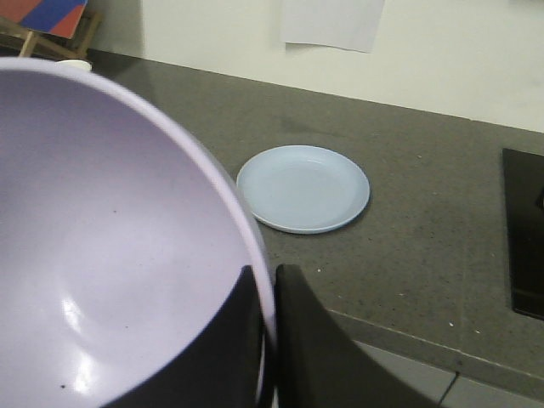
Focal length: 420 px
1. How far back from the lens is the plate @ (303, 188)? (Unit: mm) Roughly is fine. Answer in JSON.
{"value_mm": 750}
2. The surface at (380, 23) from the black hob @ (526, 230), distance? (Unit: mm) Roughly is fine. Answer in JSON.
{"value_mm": 512}
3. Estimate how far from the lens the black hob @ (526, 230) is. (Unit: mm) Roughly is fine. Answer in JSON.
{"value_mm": 681}
